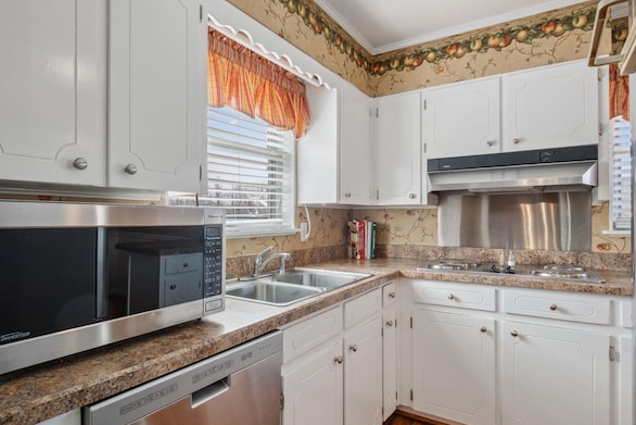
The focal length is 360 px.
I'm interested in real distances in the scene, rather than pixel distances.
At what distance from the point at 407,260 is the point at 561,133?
1.30 metres

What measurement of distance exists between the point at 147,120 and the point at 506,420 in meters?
2.31

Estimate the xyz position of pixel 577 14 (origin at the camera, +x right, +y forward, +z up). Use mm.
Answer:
(1651, 2331, 1256)

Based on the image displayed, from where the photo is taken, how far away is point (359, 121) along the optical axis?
8.53 ft

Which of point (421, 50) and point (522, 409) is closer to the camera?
point (522, 409)

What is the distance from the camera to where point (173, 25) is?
1202 mm

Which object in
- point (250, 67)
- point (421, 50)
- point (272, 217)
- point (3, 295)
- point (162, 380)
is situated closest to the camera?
point (3, 295)

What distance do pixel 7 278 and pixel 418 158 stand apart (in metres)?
2.38

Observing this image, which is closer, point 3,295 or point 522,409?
point 3,295

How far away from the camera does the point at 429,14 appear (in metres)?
2.48

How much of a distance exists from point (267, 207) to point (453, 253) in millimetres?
1442

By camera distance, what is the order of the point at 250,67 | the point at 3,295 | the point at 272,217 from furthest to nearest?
the point at 272,217, the point at 250,67, the point at 3,295

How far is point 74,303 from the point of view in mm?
836

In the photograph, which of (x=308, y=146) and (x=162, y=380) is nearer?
(x=162, y=380)

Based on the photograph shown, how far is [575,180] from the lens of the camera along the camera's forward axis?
2.11 m

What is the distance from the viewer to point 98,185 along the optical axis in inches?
39.3

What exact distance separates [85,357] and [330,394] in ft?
3.42

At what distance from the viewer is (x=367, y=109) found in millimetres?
2714

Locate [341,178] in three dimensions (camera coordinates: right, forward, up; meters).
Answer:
(0.15, 2.36, 0.22)

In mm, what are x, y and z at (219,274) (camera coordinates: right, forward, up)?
(-321, 1182, -202)

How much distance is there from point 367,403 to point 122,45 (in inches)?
75.0

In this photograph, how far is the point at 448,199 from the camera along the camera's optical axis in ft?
9.06

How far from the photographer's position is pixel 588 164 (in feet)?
6.93
